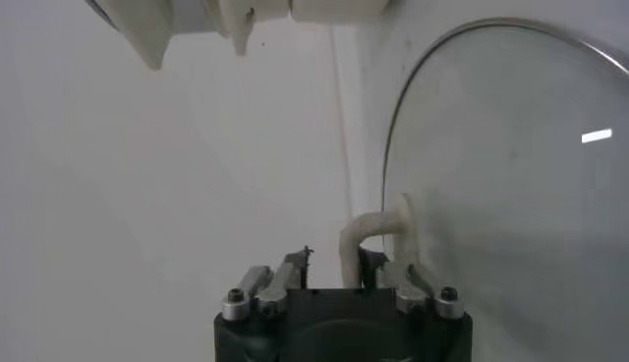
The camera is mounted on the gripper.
Question: Of the spot at pixel (575,74) and the spot at pixel (159,166), which sits deeper in the scene?
Answer: The spot at pixel (159,166), by depth.

Question: How big is the depth gap between the spot at pixel (127,296) and the spot at pixel (380,125)?
Answer: Something like 163 mm.

Question: In this picture, how far from the camera is the spot at pixel (153,65)?
Answer: About 224 mm from the camera.

Question: What is the depth separation between the spot at pixel (539,44) and the spot at pixel (347,206), the farther of the two?
Answer: Estimated 415 mm.

Question: Please determine how far apart the spot at pixel (153,65) and the spot at pixel (347,206) are.
Answer: Approximately 379 mm.

